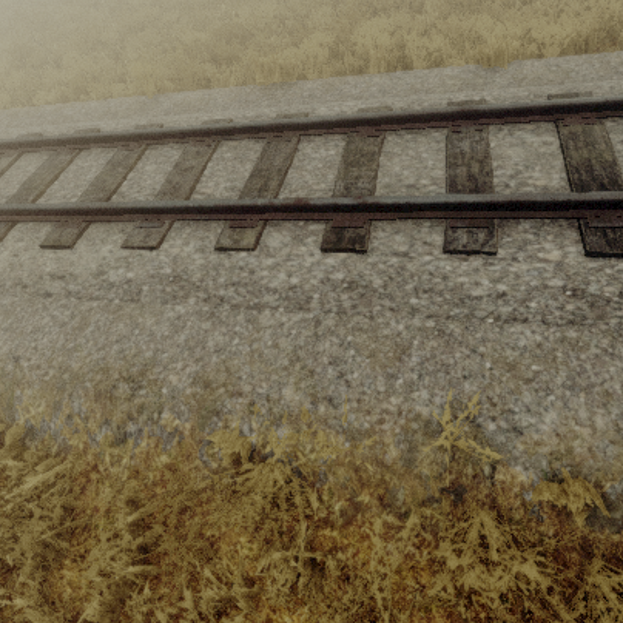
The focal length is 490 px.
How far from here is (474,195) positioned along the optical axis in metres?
4.29

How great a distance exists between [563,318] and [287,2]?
1011cm

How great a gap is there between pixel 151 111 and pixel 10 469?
5510mm

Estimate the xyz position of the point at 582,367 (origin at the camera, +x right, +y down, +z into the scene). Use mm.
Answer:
(1866, 361, 3558)

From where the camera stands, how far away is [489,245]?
412 centimetres

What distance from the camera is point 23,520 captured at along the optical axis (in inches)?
148

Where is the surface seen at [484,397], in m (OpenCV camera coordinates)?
(1.20, 0.57, 3.57)

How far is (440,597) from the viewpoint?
308 cm

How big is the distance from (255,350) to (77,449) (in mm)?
1753

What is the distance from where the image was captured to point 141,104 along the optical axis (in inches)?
304

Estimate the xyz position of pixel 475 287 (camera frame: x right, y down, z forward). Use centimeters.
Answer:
(131, -22, 401)

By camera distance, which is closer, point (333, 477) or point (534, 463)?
point (534, 463)

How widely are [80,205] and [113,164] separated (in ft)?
3.63

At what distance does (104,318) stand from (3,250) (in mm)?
1872

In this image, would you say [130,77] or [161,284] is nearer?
[161,284]

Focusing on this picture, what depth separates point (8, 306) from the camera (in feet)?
16.7

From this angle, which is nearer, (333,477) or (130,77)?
(333,477)

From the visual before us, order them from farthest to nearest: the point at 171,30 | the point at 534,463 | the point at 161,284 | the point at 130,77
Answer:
the point at 171,30 > the point at 130,77 > the point at 161,284 > the point at 534,463

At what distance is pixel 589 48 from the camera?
666cm

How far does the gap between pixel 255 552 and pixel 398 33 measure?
7591 millimetres

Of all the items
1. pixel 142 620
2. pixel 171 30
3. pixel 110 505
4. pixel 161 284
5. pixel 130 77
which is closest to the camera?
pixel 142 620

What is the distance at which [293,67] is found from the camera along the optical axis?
7.38m

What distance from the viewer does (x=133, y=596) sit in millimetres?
3516
